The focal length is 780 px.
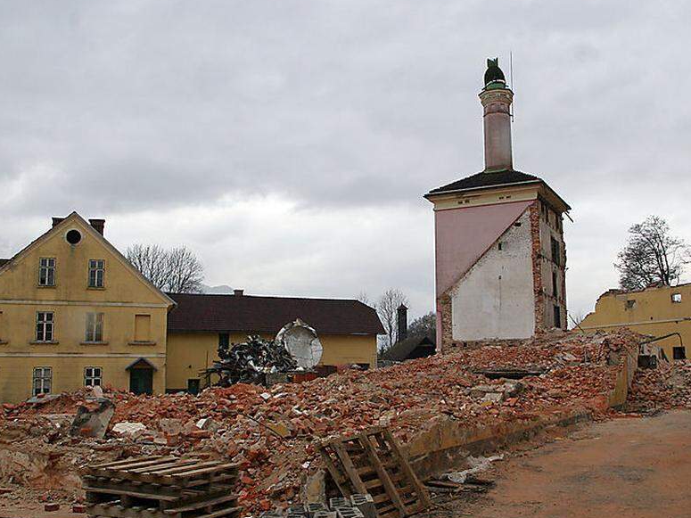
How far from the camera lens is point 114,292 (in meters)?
35.5

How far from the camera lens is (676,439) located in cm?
1470

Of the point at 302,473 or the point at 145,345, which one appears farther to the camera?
the point at 145,345

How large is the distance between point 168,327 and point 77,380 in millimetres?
6297

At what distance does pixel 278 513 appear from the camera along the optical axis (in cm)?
849

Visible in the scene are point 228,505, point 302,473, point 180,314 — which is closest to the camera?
point 228,505

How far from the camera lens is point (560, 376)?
72.9 ft

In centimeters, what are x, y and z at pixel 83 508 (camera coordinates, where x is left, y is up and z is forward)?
(382, -364, 1145)

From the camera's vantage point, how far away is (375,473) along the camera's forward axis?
10182 millimetres

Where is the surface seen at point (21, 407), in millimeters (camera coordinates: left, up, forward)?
(8158, -3756, 19831)

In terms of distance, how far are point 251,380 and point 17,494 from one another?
18.7 metres

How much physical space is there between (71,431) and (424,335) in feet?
130

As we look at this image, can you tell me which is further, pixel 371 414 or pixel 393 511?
pixel 371 414

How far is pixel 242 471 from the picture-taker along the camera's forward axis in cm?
1159

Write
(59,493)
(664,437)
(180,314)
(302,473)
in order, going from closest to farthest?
1. (302,473)
2. (59,493)
3. (664,437)
4. (180,314)

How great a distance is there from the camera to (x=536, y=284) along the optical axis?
32.8 meters

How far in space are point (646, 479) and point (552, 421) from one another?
467 cm

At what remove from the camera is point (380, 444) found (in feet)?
35.4

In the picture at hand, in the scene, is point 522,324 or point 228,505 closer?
point 228,505

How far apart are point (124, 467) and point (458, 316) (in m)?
27.3

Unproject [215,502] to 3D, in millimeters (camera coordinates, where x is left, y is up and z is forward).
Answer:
(1320, -2471, 7945)

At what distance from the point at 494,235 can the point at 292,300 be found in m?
16.1

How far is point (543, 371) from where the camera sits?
918 inches
